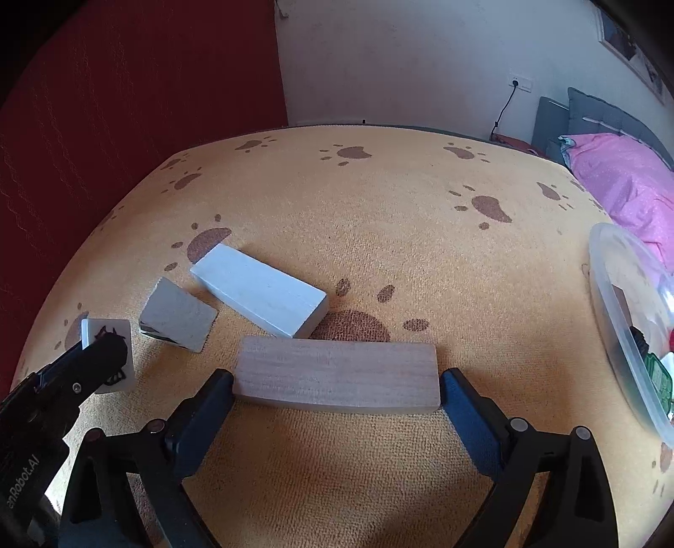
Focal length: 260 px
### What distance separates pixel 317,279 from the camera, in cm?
~15 cm

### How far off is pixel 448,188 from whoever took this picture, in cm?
~21 cm

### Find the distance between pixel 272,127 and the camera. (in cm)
~101 cm

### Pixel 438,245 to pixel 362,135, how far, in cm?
~24 cm

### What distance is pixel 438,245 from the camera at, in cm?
~17 cm

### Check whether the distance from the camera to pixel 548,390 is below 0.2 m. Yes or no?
yes

